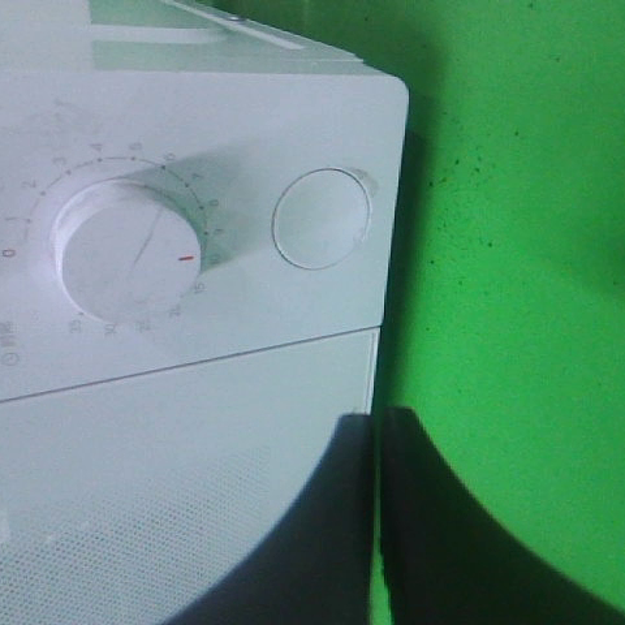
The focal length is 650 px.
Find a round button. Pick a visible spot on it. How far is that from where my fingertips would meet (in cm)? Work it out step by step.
Where the fingertips would meet: at (365, 457), depth ≈ 12.0 cm
Round button: at (320, 219), depth ≈ 21.4 cm
Forward = object depth - fingertip depth = 21.4 - 12.0 = 9.4 cm
Right of the fingertips ≈ -1.4 cm
Down from the fingertips ≈ -5.4 cm
Total distance = sqrt(forward^2 + right^2 + down^2) = sqrt(9.4^2 + (-1.4)^2 + (-5.4)^2) = 10.9 cm
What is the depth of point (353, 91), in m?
0.204
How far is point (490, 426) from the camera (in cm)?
21.4
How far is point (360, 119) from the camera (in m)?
0.207
